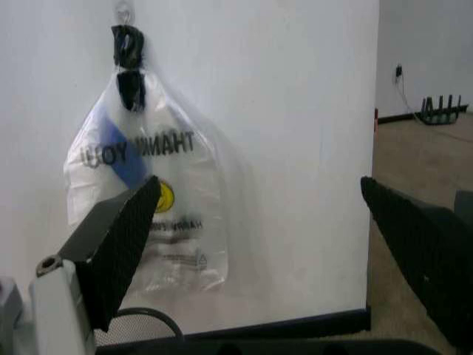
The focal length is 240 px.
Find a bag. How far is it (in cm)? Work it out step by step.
Location: (135, 136)
Endpoints: (64, 166), (216, 152)
Size in pixels = √((216 - 64)² + (166 - 152)²) = 153 px
Real size ≈ 30.0 cm
Distance = focal length · real size / size in pixels = 240 · 30.0 / 153 = 47.1 cm
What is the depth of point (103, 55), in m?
0.480
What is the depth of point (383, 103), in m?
2.392
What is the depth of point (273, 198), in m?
0.550
